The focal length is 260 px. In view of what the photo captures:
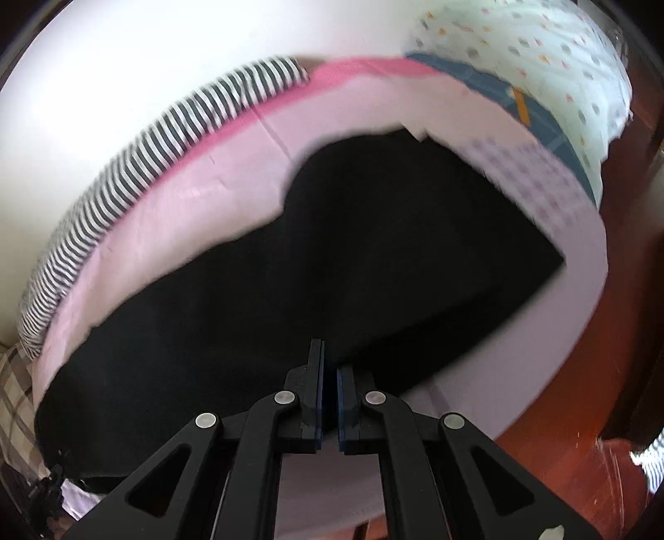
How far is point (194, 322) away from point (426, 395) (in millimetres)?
180

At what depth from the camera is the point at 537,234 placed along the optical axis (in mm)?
162

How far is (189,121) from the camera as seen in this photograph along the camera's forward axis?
32.4 cm

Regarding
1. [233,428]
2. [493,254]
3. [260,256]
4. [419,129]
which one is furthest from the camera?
[419,129]

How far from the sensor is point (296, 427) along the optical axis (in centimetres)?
6.6

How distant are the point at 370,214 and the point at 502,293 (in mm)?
110

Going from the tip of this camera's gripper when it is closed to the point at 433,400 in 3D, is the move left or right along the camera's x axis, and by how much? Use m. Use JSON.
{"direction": "right", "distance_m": 0.066}

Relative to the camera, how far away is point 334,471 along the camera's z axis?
139 millimetres

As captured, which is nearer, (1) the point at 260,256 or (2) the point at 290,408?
(2) the point at 290,408

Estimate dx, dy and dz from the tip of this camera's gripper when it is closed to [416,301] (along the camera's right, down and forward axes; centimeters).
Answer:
(4.8, -2.4, 1.0)

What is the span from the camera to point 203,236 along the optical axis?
0.260 metres

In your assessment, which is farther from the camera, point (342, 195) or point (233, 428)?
point (342, 195)

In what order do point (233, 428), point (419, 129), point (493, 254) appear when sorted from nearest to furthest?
1. point (233, 428)
2. point (493, 254)
3. point (419, 129)

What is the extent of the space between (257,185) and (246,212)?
3.9 centimetres

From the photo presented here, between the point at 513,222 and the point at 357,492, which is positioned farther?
the point at 513,222

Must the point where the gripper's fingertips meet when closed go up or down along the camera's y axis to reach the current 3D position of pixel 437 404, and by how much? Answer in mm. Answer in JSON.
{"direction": "down", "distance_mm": 45}

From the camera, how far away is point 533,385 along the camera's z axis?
0.416 ft

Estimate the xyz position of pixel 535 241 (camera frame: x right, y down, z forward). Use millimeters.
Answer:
(170, -31, 160)

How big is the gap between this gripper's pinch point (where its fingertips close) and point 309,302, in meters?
0.041

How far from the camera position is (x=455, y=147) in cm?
23.4

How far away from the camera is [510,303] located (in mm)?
149

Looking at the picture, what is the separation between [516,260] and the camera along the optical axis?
0.518ft

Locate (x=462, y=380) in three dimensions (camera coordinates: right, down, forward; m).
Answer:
(0.088, 0.067, 0.145)

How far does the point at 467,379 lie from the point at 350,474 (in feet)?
0.336

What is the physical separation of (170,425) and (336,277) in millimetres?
170

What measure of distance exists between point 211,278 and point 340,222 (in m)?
0.120

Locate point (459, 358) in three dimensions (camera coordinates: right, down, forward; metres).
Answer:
(0.084, 0.051, 0.145)
